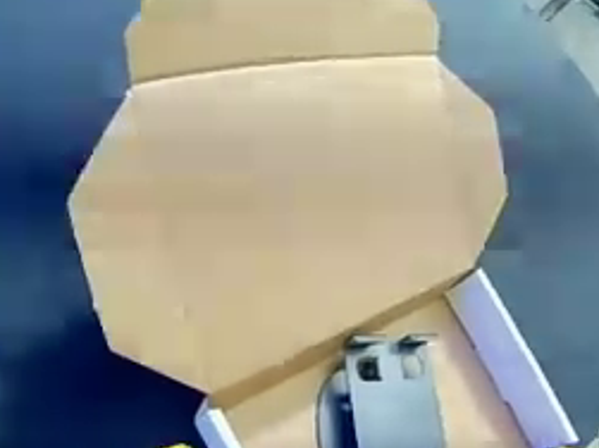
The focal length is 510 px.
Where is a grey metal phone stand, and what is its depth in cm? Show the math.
Pixel: (378, 406)
Edges: (318, 418), (440, 418)
Span in the image = 440 - 318 = 122 px
True span ≈ 6.9 cm
Depth = focal length * true span / span in the image = 510 * 6.9 / 122 = 28.8 cm
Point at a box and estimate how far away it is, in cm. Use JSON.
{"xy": [287, 194], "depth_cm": 22.6}
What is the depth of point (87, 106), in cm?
27.2
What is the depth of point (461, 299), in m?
0.336
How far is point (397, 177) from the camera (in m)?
0.269
